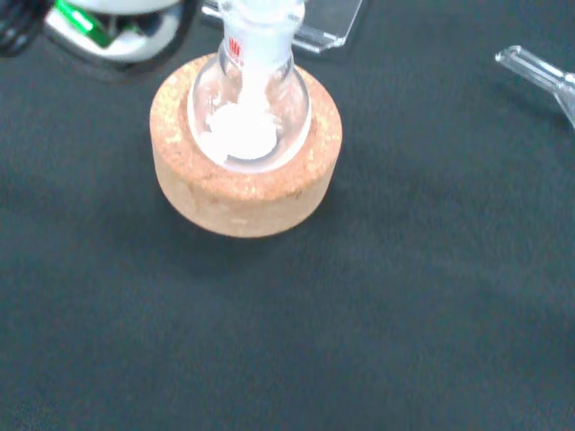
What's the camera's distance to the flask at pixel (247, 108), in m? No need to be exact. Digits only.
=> 0.21
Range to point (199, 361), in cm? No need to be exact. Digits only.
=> 20
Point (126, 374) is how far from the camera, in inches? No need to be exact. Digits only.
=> 8
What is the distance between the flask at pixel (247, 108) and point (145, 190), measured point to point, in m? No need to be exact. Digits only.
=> 0.06
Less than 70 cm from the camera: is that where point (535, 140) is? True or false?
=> true
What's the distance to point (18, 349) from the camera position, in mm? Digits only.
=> 193
